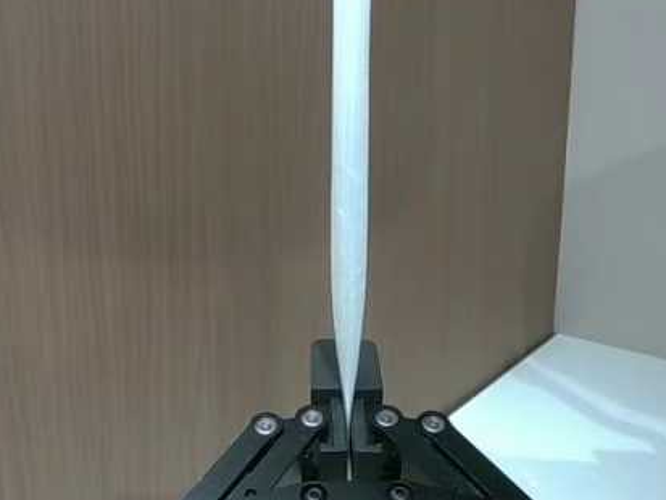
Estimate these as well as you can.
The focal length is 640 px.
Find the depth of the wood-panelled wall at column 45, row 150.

~271 mm

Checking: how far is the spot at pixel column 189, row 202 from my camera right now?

~337 mm

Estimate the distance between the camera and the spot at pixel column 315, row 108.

~408 mm

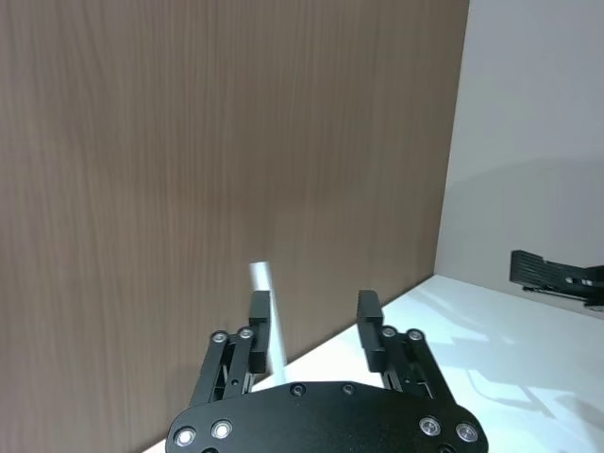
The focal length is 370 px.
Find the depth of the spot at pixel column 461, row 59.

~733 mm

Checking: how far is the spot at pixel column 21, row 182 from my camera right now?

~218 mm

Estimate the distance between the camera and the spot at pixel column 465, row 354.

~532 mm

